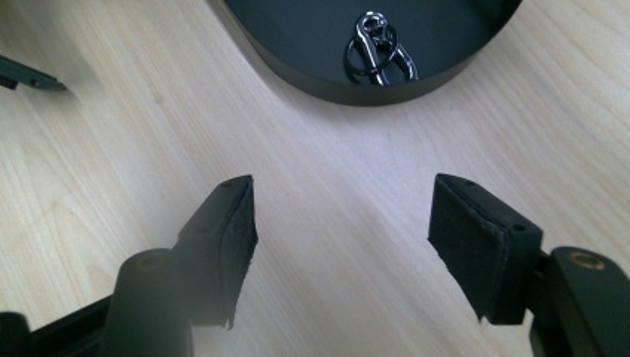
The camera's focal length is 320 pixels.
Operator: Which one is closer up, the tray wall at [327, 88] or pixel [31, 36]?
Robot: tray wall at [327, 88]
Operator: Estimate how far from the lens the carabiner at [379, 49] is. I need it in m. Number only.
Robot: 0.177
Operator: Distance from the tray wall at [327, 88] to the carabiner at [379, 49] in m? Number only.
Robot: 0.043
Operator: Using depth, how far is pixel [199, 61] from pixel [72, 267] in m? Number only.
Robot: 0.134
